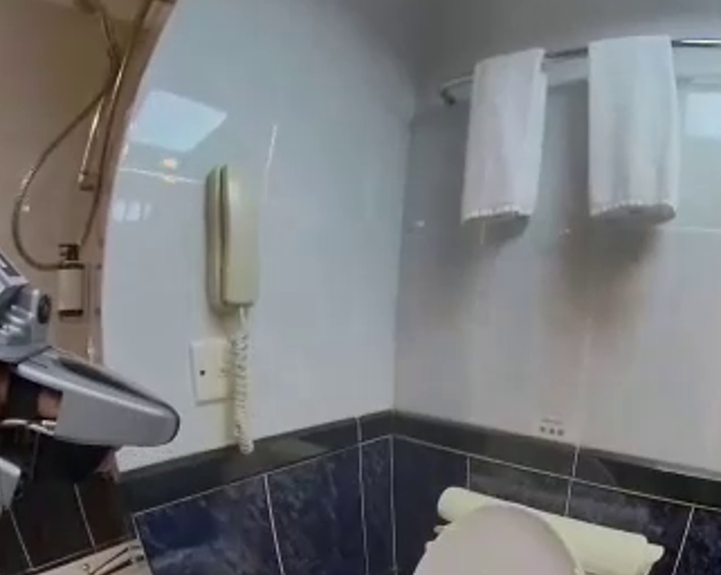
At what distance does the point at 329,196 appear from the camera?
2.402ft

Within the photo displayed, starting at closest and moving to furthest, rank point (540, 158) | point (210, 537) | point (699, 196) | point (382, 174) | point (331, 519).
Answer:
1. point (699, 196)
2. point (210, 537)
3. point (540, 158)
4. point (331, 519)
5. point (382, 174)

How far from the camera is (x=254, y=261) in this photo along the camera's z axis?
55.0cm

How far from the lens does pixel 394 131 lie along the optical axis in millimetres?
857

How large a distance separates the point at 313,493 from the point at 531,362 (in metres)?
0.52

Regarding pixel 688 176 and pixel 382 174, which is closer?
pixel 688 176

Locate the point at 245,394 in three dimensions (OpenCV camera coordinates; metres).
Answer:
(-0.180, 0.150, 0.527)

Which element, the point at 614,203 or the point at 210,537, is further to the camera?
the point at 210,537

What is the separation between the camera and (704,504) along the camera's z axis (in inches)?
10.72

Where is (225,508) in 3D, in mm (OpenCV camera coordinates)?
(-258, 345, 523)

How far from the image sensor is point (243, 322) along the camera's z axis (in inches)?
21.73

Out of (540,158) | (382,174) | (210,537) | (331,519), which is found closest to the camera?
(210,537)

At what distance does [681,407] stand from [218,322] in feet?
2.48

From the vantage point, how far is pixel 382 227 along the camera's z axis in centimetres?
82.7

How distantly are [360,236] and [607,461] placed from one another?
2.206 feet

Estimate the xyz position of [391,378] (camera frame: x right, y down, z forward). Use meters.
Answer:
(0.069, 0.216, 0.821)

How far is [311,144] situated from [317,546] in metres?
0.81

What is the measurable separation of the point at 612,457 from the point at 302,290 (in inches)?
25.39

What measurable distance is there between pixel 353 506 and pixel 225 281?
1.816ft

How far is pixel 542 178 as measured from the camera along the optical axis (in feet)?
2.00

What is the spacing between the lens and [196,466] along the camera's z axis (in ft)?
1.65

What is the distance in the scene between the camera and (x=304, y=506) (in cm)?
62.1

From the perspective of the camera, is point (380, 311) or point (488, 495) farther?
point (380, 311)
